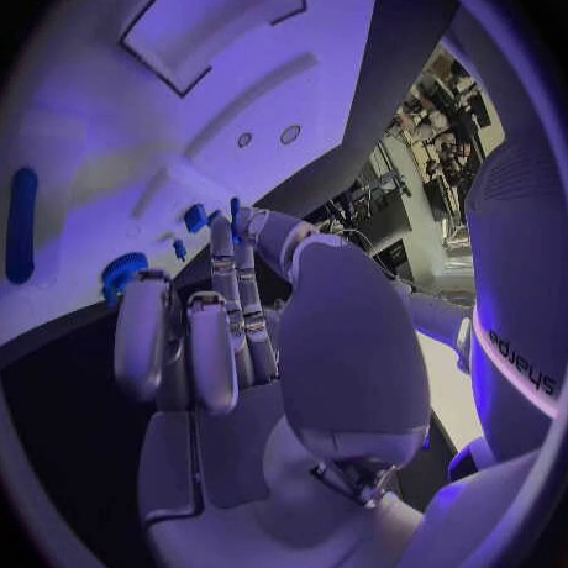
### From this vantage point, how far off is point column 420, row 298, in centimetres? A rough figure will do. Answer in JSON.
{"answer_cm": 38}

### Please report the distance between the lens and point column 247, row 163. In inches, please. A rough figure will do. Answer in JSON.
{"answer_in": 6}

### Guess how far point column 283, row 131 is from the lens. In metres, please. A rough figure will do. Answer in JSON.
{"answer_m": 0.13}

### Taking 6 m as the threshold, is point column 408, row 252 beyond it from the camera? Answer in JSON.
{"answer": false}

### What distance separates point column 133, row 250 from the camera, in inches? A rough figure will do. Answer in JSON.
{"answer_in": 6}

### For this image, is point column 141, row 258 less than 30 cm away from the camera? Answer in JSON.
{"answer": true}

